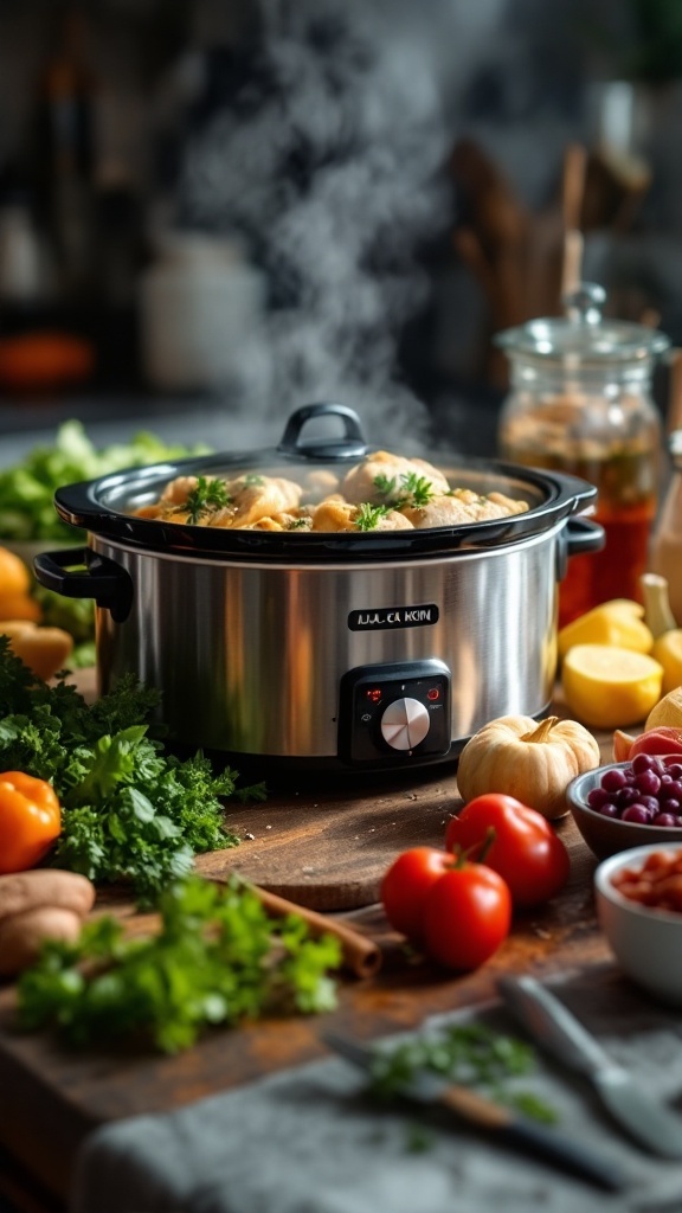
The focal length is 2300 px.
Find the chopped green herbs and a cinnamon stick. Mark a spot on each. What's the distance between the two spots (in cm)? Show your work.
Chopped green herbs: at (180, 970), depth ≈ 123.4 cm
Cinnamon stick: at (322, 925), depth ≈ 135.3 cm
Offset in the image plane ≈ 7.6 cm
Depth offset = 135.3 - 123.4 = 11.9 cm
Distance = √(offset in the image plane² + depth offset²) = √(7.6² + 11.9²) = 14.1 cm
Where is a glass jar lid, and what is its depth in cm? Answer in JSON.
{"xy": [583, 335], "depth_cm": 193.4}
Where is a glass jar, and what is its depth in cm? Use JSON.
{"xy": [590, 431], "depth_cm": 190.4}
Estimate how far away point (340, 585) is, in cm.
151.8
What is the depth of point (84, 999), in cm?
125.3
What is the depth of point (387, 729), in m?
1.54
